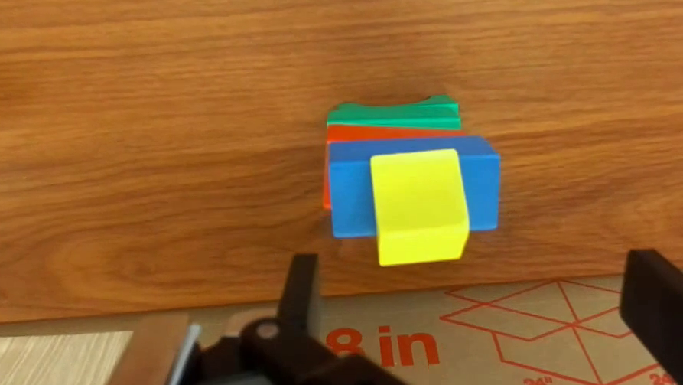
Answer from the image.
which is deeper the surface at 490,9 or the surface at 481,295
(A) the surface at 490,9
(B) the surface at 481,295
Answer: B
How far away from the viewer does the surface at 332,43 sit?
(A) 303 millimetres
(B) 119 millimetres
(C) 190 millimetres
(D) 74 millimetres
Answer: A
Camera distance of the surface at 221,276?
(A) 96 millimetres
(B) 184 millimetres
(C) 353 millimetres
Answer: C
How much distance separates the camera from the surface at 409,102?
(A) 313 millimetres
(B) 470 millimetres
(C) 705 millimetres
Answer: A
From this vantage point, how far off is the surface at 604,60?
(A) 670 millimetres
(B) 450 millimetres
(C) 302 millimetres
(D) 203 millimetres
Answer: C
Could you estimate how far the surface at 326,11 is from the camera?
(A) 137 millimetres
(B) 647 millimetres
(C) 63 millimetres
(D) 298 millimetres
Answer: D
